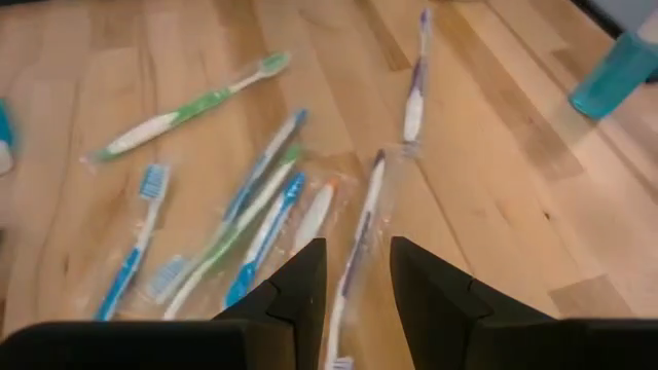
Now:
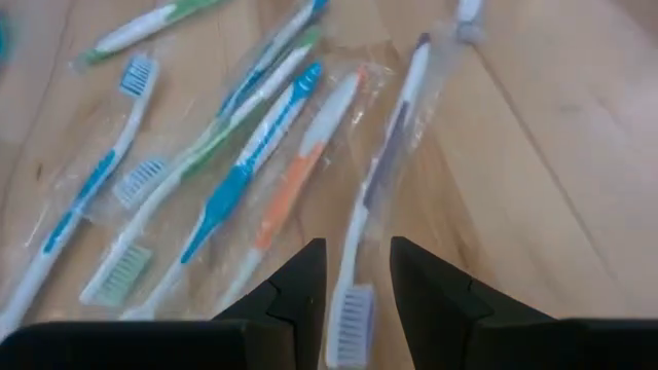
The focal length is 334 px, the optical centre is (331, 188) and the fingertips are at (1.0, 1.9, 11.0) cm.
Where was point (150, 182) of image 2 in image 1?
[176, 280]
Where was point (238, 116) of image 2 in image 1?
[242, 223]
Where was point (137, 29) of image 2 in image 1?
[144, 132]
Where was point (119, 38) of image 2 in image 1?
[129, 140]
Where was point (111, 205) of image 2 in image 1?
[143, 301]
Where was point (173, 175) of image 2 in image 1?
[196, 275]
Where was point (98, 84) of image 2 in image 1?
[111, 182]
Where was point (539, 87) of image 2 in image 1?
[460, 197]
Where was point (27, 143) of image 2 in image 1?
[51, 239]
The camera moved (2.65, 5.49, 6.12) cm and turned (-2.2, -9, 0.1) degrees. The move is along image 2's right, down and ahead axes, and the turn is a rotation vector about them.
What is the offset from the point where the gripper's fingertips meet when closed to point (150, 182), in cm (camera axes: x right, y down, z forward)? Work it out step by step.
Match in image 1: (176, 280)
Lens distortion: small
Without the rotation = (176, 280) rotated by (2.2, 9, -0.1) degrees = (237, 262)
Disparity in x = 237 − 150 = 87 px
Pixels from centre = 237 − 331 = -94 px
Depth = (focal length × move right − pixels from centre × move ahead) ÷ disparity = (334 × 2.65 − (-94) × 6.12) ÷ 87 = (885.1 − (-575.28)) ÷ 87 = 1460.38 ÷ 87 = 16.8 cm
Right of the camera = (x − centre x) × depth ÷ focal length = (150 − 331) × 16.8 ÷ 334 = -9.1 cm
Down from the camera = (y − centre y) × depth ÷ focal length = (182 − 188) × 16.8 ÷ 334 = -0.3 cm
From the fingertips = (right, down, depth) − fingertips = (-9.1, -0.3, 16.8) − (1.0, 1.9, 11.0) = (-10.1, -2.2, 5.8) cm
Between the fingers? no
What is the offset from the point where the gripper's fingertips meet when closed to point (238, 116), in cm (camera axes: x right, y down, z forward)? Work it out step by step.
Match in image 1: (242, 223)
Lens distortion: small
Without the rotation = (242, 223) rotated by (2.2, 9, -0.1) degrees = (297, 209)
Disparity in y = 209 − 116 = 93 px
Pixels from centre = 209 − 188 = 21 px
Depth = (focal length × move down − pixels from centre × move ahead) ÷ disparity = (334 × 5.49 − 21 × 6.12) ÷ 93 = (1833.66 − 128.52) ÷ 93 = 1705.14 ÷ 93 = 18.3 cm
Right of the camera = (x − centre x) × depth ÷ focal length = (238 − 331) × 18.3 ÷ 334 = -5.1 cm
Down from the camera = (y − centre y) × depth ÷ focal length = (116 − 188) × 18.3 ÷ 334 = -3.9 cm
From the fingertips = (right, down, depth) − fingertips = (-5.1, -3.9, 18.3) − (1.0, 1.9, 11.0) = (-6.1, -5.8, 7.3) cm
Between the fingers? no
